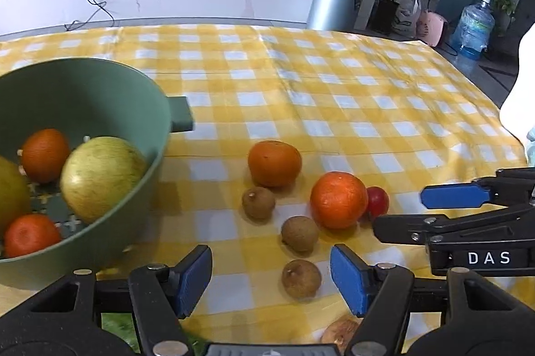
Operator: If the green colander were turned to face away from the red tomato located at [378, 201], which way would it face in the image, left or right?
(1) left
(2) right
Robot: (1)
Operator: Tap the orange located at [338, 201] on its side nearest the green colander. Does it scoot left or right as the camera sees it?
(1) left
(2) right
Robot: (2)
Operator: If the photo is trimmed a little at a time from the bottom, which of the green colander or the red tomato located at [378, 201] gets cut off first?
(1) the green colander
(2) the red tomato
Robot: (2)
